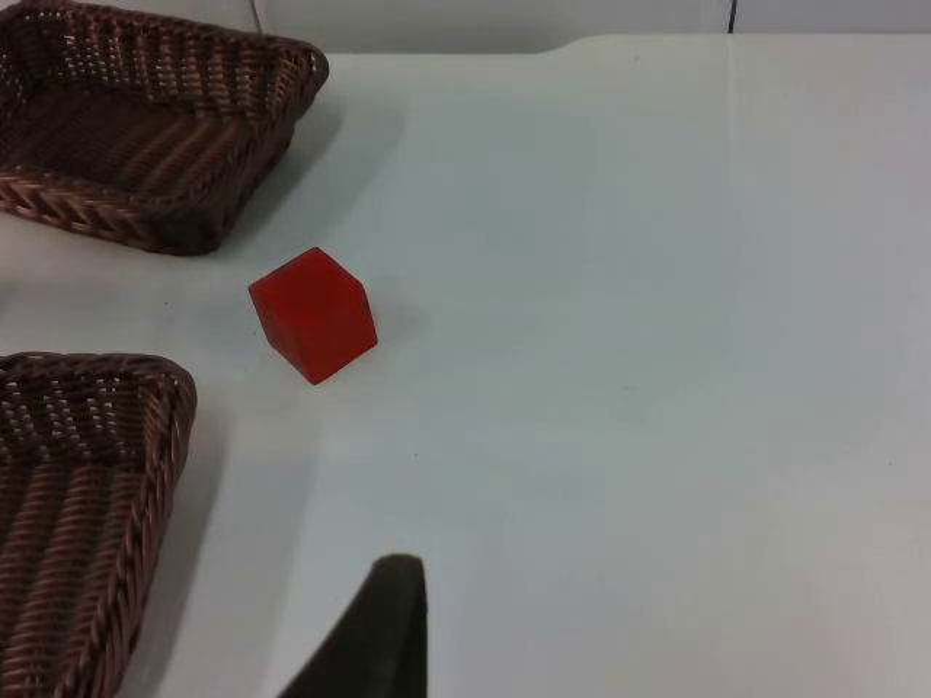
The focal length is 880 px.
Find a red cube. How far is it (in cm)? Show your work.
Location: (312, 304)
Edges: (286, 264), (345, 363)
Size in pixels = sqrt((345 - 286)^2 + (363 - 264)^2) = 115 px
True size: about 6.5 cm
Distance = focal length * true size / size in pixels = 880 * 6.5 / 115 = 49.7 cm
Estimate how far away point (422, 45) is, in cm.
76.3
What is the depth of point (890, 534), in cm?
42.0
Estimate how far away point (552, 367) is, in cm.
50.4
